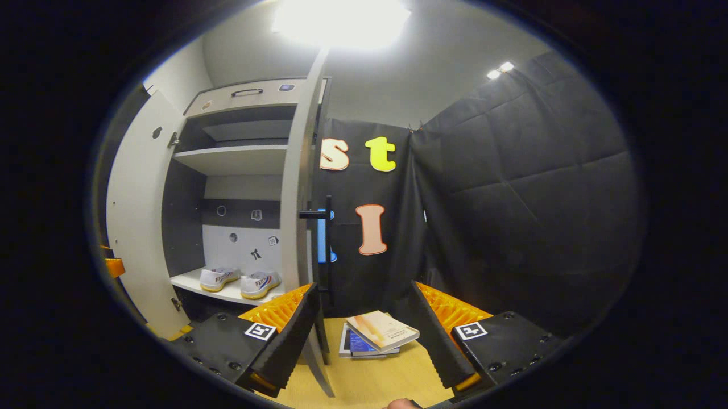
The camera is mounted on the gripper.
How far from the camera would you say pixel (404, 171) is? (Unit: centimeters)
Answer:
I'd estimate 121.5 centimeters.
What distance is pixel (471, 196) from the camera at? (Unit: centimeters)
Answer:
I'd estimate 69.6 centimeters.
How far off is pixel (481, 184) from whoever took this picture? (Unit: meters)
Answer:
Its depth is about 0.649 meters.
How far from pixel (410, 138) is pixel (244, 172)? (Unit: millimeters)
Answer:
Estimated: 1178 millimeters.
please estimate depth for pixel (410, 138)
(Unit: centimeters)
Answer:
The camera is 128.7 centimeters from pixel (410, 138).
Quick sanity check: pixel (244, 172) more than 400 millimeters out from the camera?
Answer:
Yep
